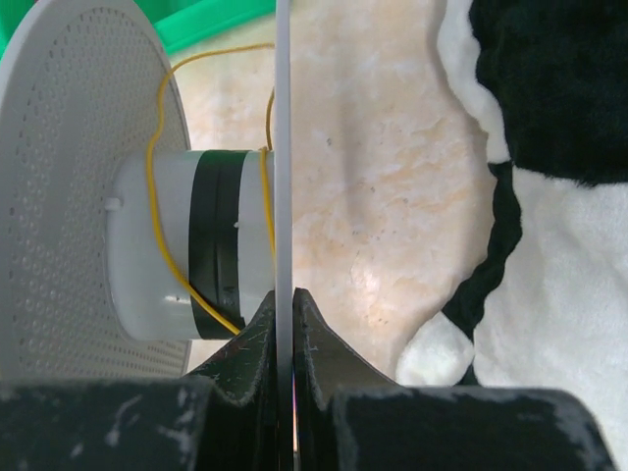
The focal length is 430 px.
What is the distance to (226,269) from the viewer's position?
0.525ft

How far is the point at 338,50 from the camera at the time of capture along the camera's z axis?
14.12 inches

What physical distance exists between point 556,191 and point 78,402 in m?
0.22

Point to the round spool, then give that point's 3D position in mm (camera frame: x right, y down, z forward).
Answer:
(63, 196), at (-76, -12, 126)

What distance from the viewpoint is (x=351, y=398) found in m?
0.03

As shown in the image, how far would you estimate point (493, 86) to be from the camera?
25.6cm

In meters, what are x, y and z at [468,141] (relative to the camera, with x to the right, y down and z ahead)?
(0.123, -0.075, 0.342)

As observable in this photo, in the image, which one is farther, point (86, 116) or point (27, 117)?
point (86, 116)

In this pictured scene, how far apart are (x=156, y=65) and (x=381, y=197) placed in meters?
0.22

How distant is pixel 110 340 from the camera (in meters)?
0.15

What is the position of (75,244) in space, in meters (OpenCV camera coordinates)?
(-0.076, 0.003, 0.132)

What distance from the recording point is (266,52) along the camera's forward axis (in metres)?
0.38

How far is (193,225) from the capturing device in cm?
15.9

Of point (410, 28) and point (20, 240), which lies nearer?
point (20, 240)

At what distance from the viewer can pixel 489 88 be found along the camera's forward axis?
0.872 feet

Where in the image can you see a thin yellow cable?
(157,226)

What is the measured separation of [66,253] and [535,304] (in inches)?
8.74

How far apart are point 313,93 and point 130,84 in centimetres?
22.3
